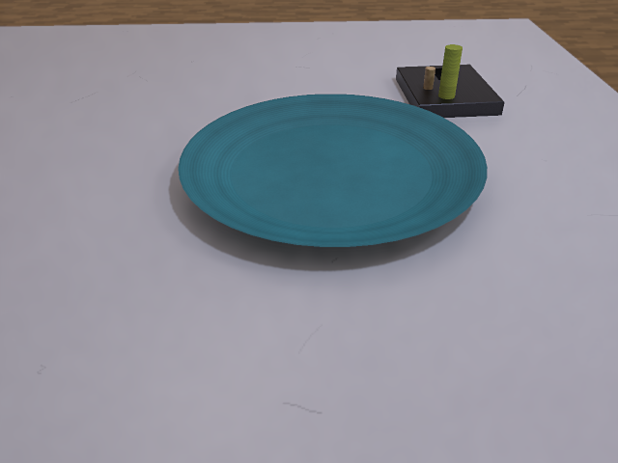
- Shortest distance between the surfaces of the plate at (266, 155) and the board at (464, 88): 1 centimeter
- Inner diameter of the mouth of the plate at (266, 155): 16 centimeters
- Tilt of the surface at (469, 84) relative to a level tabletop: 0°
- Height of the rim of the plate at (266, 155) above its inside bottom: 1 centimeter
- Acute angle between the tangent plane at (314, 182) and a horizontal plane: 0°
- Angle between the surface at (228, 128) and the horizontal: 21°
